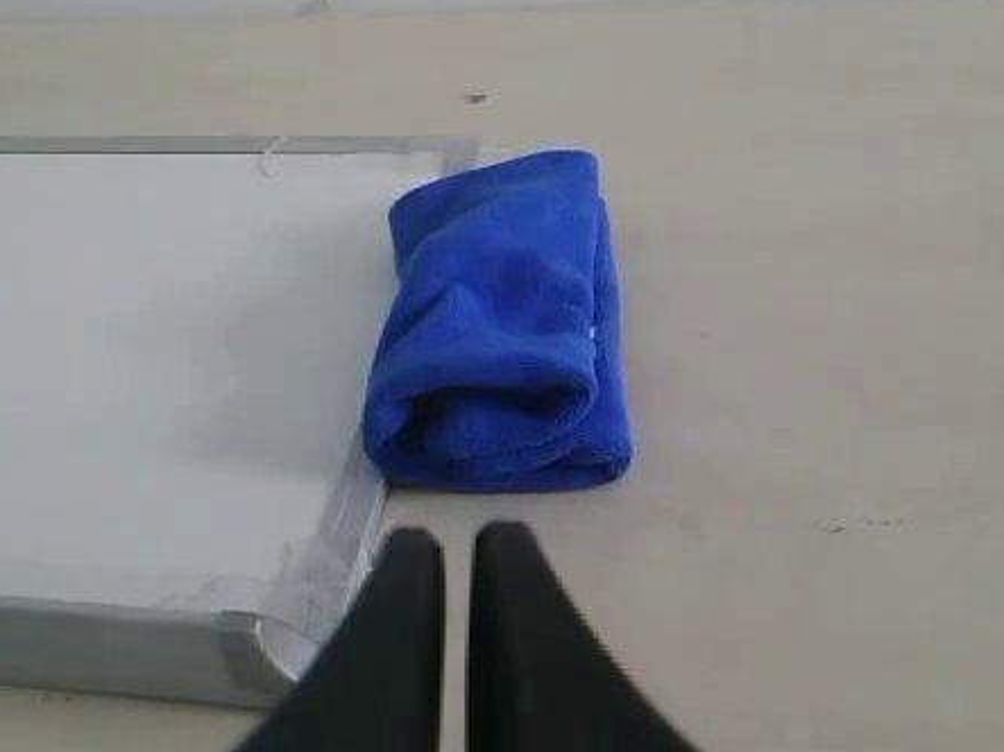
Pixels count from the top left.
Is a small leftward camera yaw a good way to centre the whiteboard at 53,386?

Yes

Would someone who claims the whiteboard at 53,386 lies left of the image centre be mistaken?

No

